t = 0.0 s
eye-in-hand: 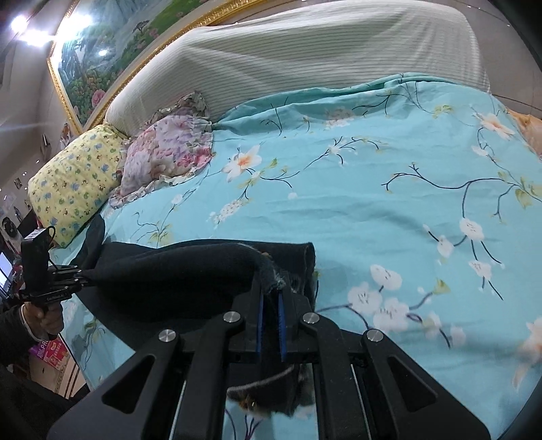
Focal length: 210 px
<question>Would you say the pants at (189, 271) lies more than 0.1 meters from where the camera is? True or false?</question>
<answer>True</answer>
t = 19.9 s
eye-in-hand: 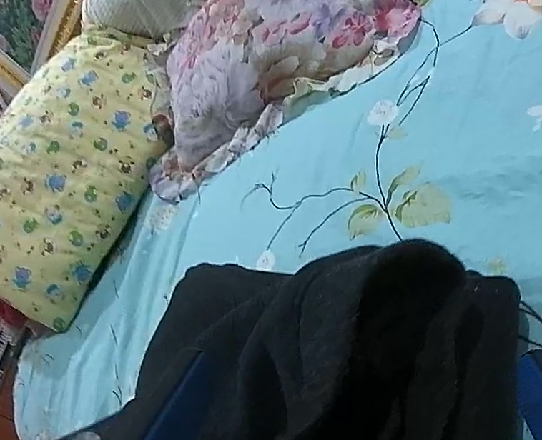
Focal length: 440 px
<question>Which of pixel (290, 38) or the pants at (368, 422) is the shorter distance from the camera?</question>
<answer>pants at (368, 422)</answer>
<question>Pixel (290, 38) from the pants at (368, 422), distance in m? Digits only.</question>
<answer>0.444</answer>
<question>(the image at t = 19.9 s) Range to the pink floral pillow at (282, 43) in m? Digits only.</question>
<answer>0.485</answer>
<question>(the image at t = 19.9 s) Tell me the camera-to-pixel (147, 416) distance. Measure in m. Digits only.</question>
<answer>0.088</answer>
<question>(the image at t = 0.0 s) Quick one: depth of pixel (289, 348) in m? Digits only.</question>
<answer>0.065</answer>
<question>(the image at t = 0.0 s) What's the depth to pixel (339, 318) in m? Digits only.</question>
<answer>0.131</answer>
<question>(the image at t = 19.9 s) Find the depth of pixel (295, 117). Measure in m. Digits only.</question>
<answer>0.487</answer>
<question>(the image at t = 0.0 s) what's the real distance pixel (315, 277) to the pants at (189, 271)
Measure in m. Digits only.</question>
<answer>0.101</answer>
